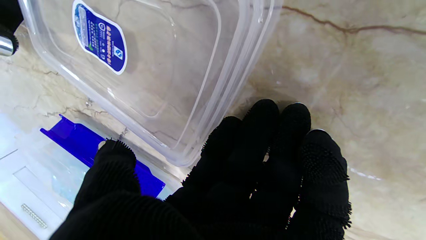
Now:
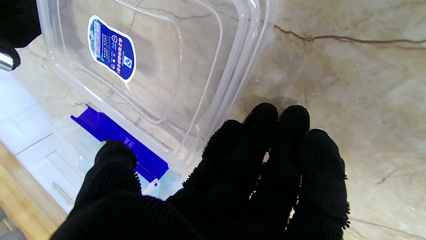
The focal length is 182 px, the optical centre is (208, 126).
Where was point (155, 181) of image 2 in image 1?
hidden
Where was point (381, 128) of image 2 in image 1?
out of view
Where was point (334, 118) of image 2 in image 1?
[375, 127]
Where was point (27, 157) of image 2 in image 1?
out of view
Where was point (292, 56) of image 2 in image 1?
[327, 52]
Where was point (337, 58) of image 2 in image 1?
[388, 54]
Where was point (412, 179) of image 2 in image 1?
out of view
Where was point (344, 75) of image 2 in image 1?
[394, 75]
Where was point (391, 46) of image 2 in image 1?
out of view
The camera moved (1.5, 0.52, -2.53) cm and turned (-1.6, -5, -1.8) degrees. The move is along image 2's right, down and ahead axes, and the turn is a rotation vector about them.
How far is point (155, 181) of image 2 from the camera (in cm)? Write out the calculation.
Match in image 1: hidden, so can't triangulate
Estimated depth ≈ 19.3 cm
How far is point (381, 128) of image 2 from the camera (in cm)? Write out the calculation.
Match in image 1: out of view, so can't triangulate
Estimated depth ≈ 9.3 cm
